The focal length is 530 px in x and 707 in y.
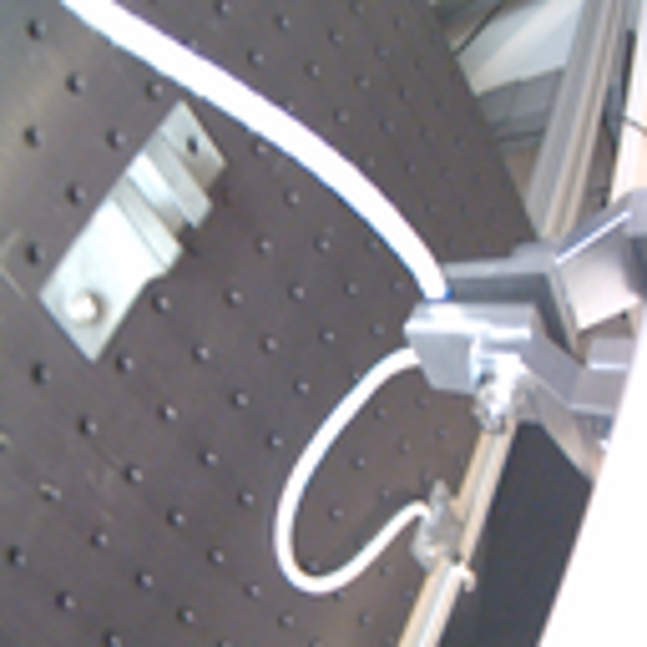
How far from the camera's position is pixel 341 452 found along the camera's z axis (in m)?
0.276

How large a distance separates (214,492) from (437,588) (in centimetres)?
17.1

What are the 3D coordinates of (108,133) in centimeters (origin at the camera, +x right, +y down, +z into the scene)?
(-8.8, -5.9, 20.6)

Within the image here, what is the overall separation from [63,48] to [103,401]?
0.110 meters

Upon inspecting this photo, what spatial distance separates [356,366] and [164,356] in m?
0.107

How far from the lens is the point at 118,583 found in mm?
204

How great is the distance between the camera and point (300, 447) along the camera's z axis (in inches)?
10.26

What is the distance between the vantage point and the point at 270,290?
9.88 inches

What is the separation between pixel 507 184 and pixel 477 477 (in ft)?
0.535

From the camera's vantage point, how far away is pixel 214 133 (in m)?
0.234

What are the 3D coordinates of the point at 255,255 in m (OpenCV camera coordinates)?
(-0.030, -0.024, 0.246)

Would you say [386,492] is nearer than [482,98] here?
Yes

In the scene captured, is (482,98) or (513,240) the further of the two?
(482,98)

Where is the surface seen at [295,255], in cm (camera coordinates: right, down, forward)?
(-1.1, -2.5, 26.0)

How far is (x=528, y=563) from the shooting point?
0.397 meters

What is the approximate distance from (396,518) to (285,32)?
21.1 cm

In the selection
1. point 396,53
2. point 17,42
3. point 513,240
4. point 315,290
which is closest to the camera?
point 17,42

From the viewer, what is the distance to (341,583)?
27.5 centimetres

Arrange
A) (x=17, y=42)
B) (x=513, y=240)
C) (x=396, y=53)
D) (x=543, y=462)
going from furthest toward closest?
(x=543, y=462) > (x=513, y=240) > (x=396, y=53) > (x=17, y=42)

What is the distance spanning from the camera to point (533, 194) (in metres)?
0.465

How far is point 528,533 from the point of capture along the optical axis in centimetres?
40.4

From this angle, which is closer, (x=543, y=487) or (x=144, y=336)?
(x=144, y=336)

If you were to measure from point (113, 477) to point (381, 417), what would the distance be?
0.150 metres
